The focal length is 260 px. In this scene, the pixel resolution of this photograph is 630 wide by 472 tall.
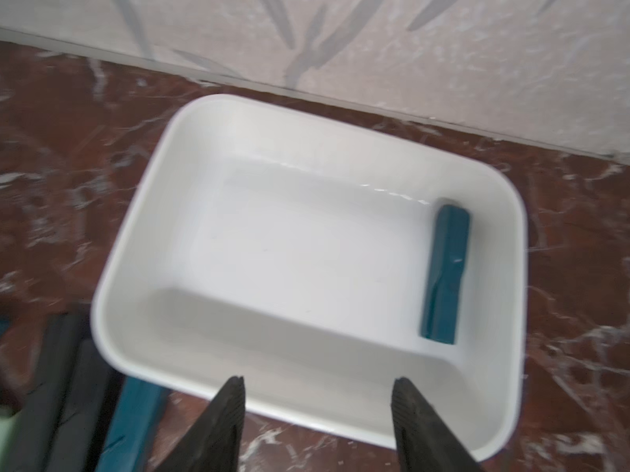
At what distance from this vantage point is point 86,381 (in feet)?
0.800

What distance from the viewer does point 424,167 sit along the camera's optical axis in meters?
0.290

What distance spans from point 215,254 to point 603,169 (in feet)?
1.683

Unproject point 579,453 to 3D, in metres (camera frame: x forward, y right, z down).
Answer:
(0.270, 0.271, 0.208)

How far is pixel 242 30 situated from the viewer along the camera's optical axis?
1.051 feet

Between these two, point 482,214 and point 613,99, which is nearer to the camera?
point 482,214

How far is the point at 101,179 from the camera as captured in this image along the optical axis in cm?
31.7

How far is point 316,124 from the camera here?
0.277m

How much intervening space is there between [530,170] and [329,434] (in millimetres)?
388

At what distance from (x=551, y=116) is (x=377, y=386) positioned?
39.1 cm

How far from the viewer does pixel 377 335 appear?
0.935ft

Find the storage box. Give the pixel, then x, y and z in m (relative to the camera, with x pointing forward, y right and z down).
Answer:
(293, 244), at (0.305, -0.025, 0.010)

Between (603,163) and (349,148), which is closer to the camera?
(349,148)

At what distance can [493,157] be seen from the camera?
351 millimetres

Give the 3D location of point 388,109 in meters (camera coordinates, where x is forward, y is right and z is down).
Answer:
(0.383, 0.105, -0.170)

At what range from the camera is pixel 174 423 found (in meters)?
0.260

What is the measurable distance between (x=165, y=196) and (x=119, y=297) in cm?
9.5

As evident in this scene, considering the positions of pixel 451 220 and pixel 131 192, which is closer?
pixel 451 220
